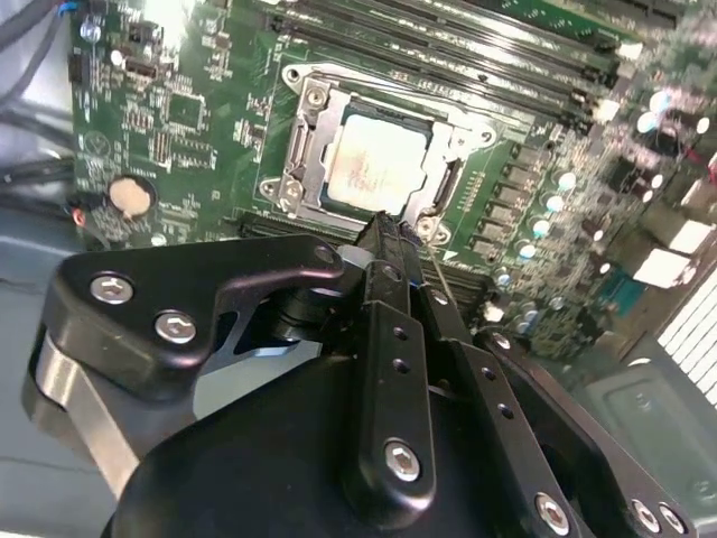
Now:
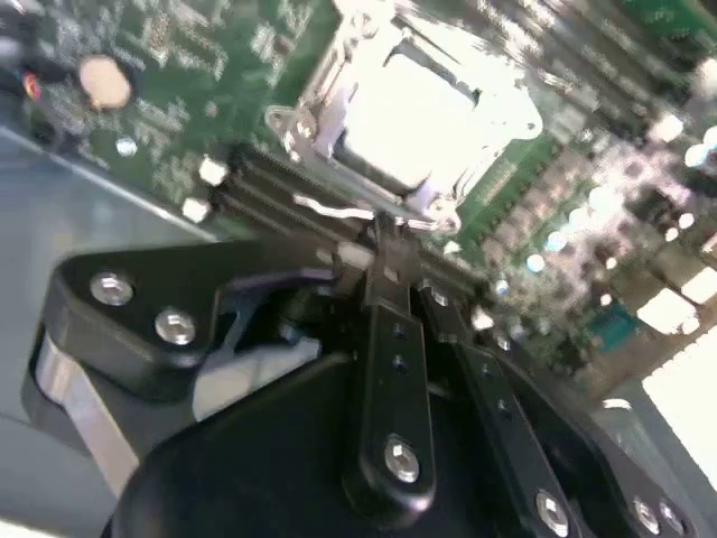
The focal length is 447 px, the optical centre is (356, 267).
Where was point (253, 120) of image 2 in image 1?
[251, 194]
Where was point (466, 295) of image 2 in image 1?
[474, 292]
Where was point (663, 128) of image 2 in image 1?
[603, 110]
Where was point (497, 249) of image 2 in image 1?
[490, 247]
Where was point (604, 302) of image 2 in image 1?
[603, 270]
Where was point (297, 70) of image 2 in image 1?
[274, 146]
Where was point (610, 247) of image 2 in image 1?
[594, 220]
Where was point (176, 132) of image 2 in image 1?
[193, 220]
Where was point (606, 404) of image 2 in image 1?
[630, 363]
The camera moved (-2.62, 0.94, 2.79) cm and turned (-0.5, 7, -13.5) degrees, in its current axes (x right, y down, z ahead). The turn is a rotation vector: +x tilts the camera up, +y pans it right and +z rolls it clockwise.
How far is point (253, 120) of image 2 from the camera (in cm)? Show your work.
In image 1: (251, 194)
Lens distortion: small
With the camera's turn undone = (251, 194) rotated by (0.5, -7, 13.5) degrees = (213, 158)
Parallax in x = 213 - 253 = -40 px
Pixels from centre = 213 - 356 = -143 px
Depth = (focal length × move right - pixels from centre × move ahead) / parallax = (447 × (-2.62) - (-143) × 2.79) / (-40) = (-1171.14 - (-398.97)) / (-40) = -772.17 / (-40) = 19.3 cm
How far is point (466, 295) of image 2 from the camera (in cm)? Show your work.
In image 1: (474, 292)
Lens distortion: small
With the camera's turn undone = (474, 292) rotated by (0.5, -7, 13.5) degrees = (409, 307)
Parallax in x = 409 - 466 = -57 px
Pixels from centre = 409 - 356 = 53 px
Depth = (focal length × move right - pixels from centre × move ahead) / parallax = (447 × (-2.62) - 53 × 2.79) / (-57) = (-1171.14 - 147.87) / (-57) = -1319.01 / (-57) = 23.1 cm
